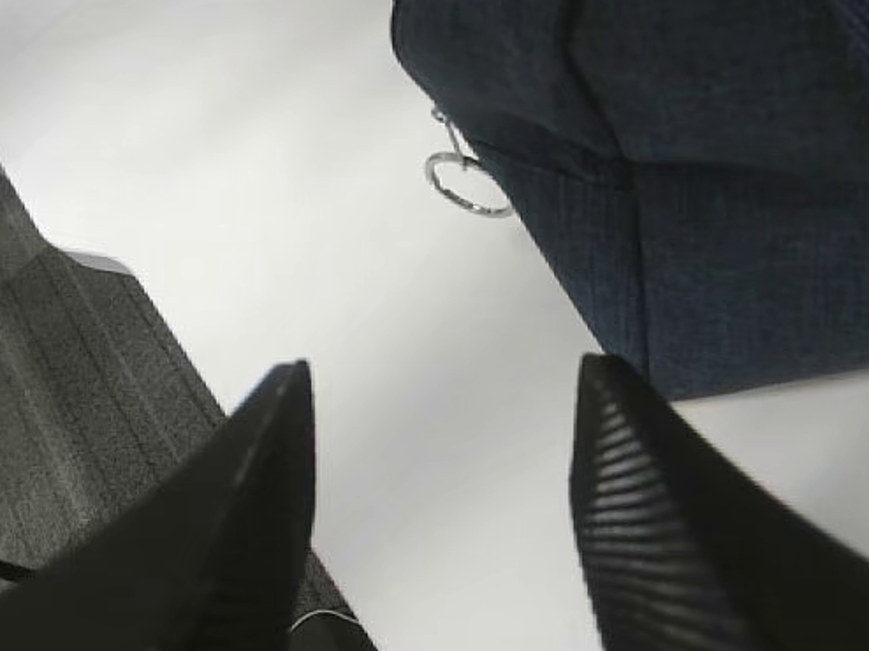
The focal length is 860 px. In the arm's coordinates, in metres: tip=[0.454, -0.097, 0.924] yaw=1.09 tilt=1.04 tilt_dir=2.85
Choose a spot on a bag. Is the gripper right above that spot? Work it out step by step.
Bag: pixel (709, 57)
Going straight down, the gripper lands at: (602, 608)
Gap right in the image ≈ 0.046 m
Gap up in the image ≈ 0.050 m
Image right, in the arm's axes = (cos(yaw), sin(yaw)) = (cos(1.09), sin(1.09)) = (0.462, 0.887)
Image up, in the arm's axes = (-sin(yaw), cos(yaw)) = (-0.887, 0.462)
Move = gap right × image right + gap up × image up = 0.046 × (0.462, 0.887) + 0.050 × (-0.887, 0.462) = (-0.023, 0.064) m
Goal = tip + move = (0.454, -0.097) + (-0.023, 0.064) = (0.431, -0.033) m
Length of the move = √((-0.023)² + 0.064²) = 0.068 m
Lined up (within 0.02 m)? 0.068 ≥ 0.02, so no
